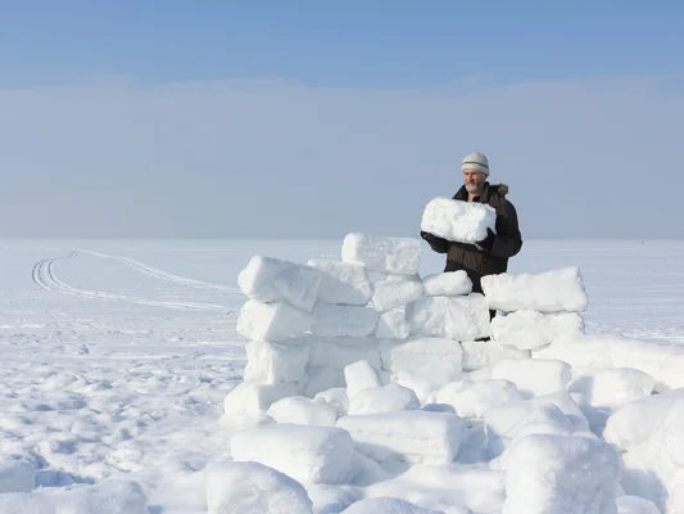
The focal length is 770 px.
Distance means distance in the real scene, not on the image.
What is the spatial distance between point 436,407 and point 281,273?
1.45m

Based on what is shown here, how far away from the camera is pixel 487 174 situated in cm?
535

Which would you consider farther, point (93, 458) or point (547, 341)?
point (547, 341)

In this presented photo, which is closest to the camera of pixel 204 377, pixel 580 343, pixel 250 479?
pixel 250 479

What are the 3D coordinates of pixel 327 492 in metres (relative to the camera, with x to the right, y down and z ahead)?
(-0.06, 0.92, 3.03)

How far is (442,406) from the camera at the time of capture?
13.0ft

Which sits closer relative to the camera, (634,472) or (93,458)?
(634,472)

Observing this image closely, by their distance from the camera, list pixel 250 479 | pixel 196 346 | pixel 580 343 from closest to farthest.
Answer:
1. pixel 250 479
2. pixel 580 343
3. pixel 196 346

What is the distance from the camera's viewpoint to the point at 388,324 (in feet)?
17.1

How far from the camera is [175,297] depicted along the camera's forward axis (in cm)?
1499

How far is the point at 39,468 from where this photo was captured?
13.2ft

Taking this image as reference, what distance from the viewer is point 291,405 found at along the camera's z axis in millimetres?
4091

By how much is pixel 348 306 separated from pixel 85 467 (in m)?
2.01

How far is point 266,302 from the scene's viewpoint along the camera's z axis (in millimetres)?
5028

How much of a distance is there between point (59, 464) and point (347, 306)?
6.82ft

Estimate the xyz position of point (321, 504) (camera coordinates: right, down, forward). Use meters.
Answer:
(-0.08, 0.93, 2.92)

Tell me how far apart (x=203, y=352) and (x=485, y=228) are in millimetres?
4049

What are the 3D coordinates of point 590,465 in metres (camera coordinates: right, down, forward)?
(0.81, 0.68, 2.50)

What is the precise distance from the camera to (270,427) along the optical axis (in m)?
3.43

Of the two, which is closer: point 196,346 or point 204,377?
point 204,377

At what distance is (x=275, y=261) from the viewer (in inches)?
193

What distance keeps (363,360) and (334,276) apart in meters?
0.62

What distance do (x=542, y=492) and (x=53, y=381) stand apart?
470cm
